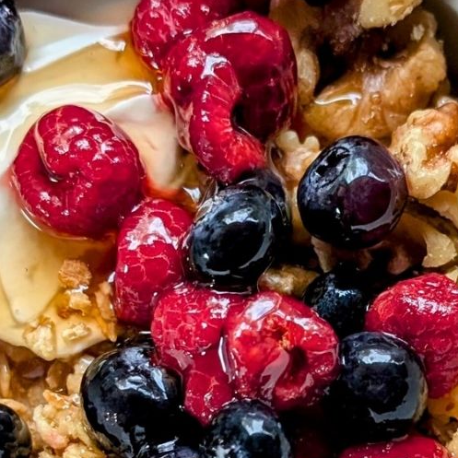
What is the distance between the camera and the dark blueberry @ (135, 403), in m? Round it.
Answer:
Maybe 0.25 m.
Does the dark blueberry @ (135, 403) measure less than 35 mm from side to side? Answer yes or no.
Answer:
Yes
